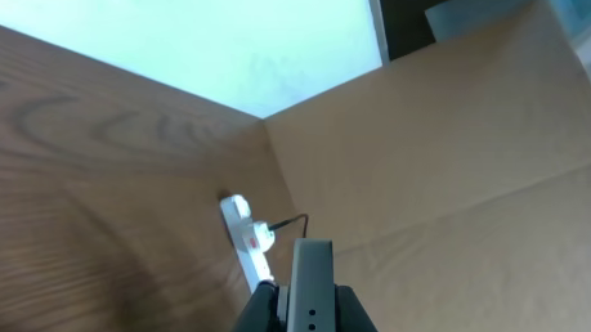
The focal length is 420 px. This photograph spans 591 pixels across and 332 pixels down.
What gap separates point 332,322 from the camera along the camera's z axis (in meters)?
0.081

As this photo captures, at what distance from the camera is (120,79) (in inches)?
22.82

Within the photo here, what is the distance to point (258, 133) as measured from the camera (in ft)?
3.518

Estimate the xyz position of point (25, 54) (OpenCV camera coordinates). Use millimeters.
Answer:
(-275, -113, 428)

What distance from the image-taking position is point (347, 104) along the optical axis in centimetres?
108.9

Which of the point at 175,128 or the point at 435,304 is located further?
the point at 435,304

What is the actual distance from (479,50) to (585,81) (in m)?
0.237

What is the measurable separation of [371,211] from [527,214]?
36.0cm

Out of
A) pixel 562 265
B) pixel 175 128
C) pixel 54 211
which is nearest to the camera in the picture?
pixel 54 211

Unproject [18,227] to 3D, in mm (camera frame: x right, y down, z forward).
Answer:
(-229, 51, 351)

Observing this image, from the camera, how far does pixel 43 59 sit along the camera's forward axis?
45.1 cm

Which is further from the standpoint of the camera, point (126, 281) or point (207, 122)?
point (207, 122)

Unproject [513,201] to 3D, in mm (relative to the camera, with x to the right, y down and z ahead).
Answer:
(506, 82, 954)

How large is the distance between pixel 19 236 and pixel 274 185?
28.44 inches

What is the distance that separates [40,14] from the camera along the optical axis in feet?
1.375

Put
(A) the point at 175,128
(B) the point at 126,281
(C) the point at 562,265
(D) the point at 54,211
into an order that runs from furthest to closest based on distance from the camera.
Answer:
(C) the point at 562,265 → (A) the point at 175,128 → (B) the point at 126,281 → (D) the point at 54,211

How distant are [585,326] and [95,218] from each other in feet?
3.307

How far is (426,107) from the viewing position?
102.1 cm

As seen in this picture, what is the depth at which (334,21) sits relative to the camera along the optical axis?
0.684 meters

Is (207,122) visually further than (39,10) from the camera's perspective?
Yes

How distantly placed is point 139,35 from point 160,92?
0.157 meters

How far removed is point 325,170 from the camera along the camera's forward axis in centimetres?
110.3

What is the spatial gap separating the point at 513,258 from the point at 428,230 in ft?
0.649
